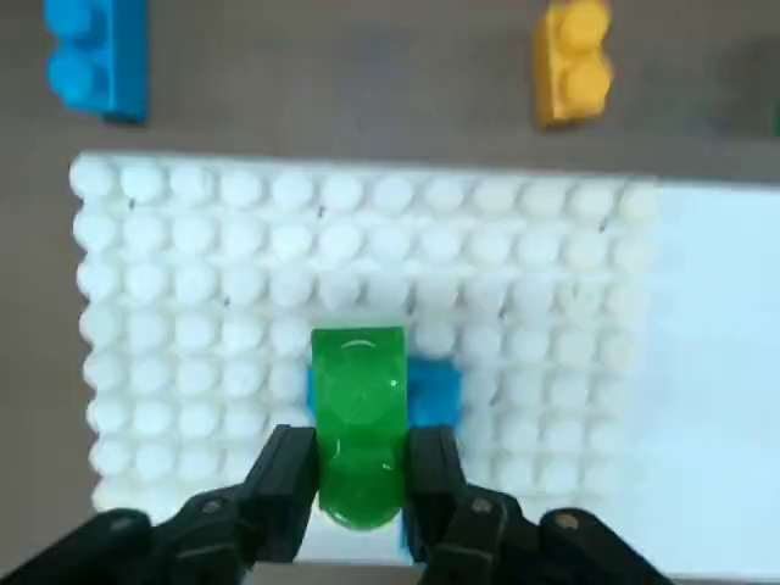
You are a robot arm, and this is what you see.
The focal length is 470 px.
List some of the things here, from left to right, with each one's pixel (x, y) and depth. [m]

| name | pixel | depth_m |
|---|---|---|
| blue toy block | [99, 63] | 0.277 |
| white studded baseplate | [205, 283] | 0.304 |
| blue toy block | [433, 386] | 0.282 |
| yellow toy block | [573, 76] | 0.271 |

